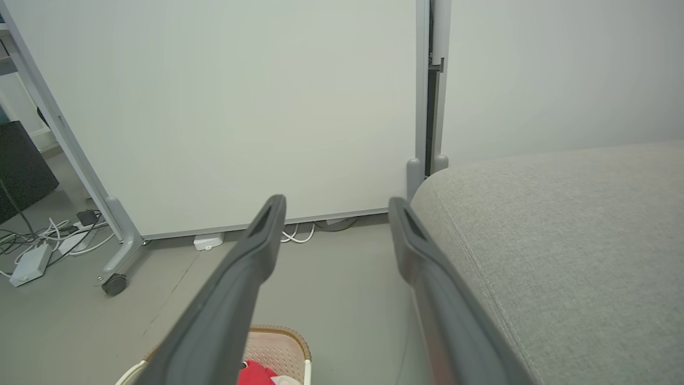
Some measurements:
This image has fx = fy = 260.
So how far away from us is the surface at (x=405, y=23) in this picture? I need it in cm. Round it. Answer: Approximately 59 centimetres.
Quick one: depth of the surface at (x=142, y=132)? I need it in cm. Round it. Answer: Roughly 71 centimetres.
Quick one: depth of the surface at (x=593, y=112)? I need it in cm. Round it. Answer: The camera is 68 centimetres from the surface at (x=593, y=112).
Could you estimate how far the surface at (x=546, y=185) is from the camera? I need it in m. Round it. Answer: 0.34 metres from the camera.
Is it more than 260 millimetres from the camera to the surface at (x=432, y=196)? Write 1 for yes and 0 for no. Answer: 1
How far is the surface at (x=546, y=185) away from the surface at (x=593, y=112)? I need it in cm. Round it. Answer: roughly 58 centimetres
